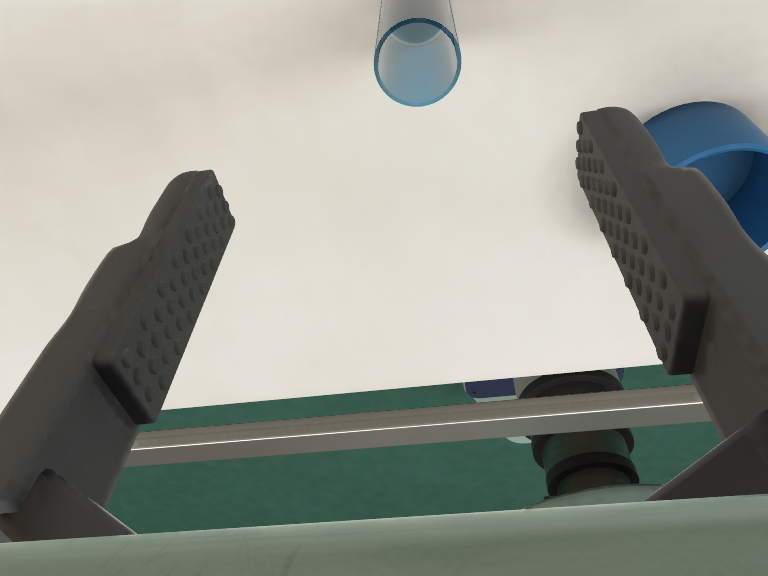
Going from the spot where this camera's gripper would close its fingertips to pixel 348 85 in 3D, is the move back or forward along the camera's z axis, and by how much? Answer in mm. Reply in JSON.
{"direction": "forward", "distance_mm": 158}

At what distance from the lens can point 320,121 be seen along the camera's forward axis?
0.303 meters

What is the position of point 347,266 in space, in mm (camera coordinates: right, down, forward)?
(-23, -14, 365)

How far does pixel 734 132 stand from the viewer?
26.3cm

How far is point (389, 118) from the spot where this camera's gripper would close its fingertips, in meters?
0.180

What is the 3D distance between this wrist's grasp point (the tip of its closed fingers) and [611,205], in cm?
4.9

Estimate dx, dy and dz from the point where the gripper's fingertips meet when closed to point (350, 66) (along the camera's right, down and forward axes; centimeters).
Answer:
(-1.9, -8.2, 15.2)

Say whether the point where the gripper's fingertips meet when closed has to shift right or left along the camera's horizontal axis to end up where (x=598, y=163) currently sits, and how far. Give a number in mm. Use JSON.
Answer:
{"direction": "right", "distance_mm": 38}

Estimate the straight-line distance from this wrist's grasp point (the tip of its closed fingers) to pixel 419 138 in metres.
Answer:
0.184

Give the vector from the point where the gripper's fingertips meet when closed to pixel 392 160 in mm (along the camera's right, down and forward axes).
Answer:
(2, -43, 184)

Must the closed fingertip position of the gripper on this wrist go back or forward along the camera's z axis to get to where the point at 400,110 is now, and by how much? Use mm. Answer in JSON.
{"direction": "forward", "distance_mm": 166}

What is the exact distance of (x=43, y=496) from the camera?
0.072 metres

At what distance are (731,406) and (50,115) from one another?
0.337 metres

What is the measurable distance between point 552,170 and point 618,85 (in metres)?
0.053

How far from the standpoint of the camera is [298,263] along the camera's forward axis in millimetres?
365

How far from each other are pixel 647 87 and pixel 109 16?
0.858ft

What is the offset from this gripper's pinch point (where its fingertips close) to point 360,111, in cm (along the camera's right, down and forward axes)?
(-1.4, -6.5, 16.7)

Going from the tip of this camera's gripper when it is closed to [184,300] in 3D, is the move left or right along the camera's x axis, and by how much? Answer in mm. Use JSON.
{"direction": "left", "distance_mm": 40}

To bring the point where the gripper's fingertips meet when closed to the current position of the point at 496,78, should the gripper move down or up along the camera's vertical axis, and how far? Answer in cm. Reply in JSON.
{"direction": "up", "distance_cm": 7.7}

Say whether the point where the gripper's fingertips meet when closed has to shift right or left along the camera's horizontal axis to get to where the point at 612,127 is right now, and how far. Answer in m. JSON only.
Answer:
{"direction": "right", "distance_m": 0.042}
